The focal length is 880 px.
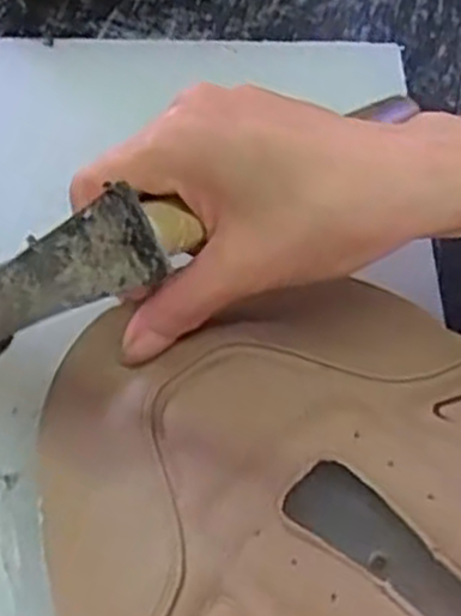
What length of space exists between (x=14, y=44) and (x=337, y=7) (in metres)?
0.169

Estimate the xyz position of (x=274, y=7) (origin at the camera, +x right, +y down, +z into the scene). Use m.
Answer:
(0.024, -0.160, 0.454)

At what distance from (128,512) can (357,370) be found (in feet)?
0.281

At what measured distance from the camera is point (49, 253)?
22.6 cm

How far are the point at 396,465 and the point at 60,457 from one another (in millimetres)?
107

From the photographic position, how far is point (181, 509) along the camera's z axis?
0.922ft

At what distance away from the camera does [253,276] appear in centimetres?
27.8

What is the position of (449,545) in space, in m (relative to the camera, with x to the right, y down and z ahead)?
(0.061, 0.065, 0.259)

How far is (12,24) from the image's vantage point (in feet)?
1.449

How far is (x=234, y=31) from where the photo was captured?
1.463ft

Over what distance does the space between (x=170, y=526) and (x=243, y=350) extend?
64 mm

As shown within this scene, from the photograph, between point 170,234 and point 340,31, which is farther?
point 340,31

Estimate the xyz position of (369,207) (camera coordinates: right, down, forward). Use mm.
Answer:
(42, -31, 267)

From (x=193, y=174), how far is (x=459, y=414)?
116mm

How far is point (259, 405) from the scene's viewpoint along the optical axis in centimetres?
29.7

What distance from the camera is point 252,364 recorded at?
12.09 inches

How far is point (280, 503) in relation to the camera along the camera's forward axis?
27.9 centimetres

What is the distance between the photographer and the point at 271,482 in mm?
282

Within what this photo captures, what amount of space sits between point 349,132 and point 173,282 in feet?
0.251
